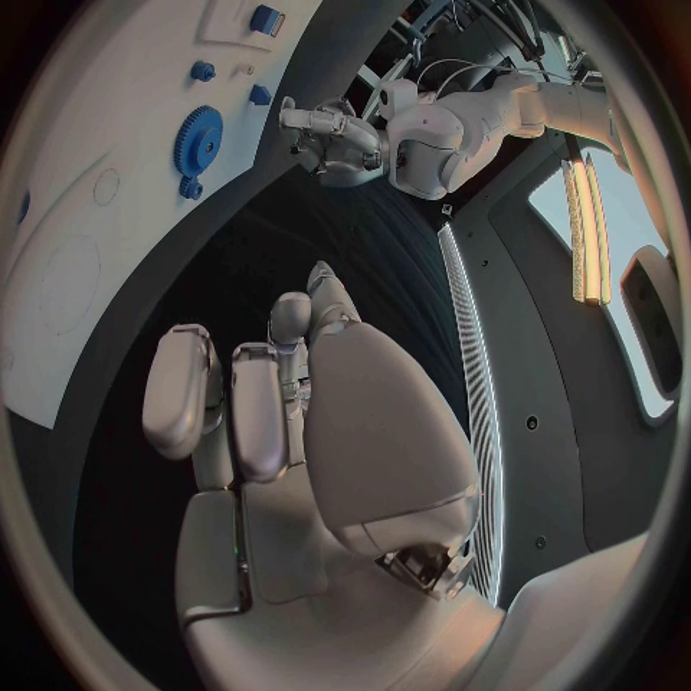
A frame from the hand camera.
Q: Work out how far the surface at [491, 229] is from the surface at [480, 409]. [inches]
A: 68 in
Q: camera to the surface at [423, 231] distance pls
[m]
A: 2.18 m
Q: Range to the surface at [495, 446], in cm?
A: 106 cm
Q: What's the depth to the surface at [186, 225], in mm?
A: 194 mm
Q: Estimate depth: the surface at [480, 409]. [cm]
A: 122 cm
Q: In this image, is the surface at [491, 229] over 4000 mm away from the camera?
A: no
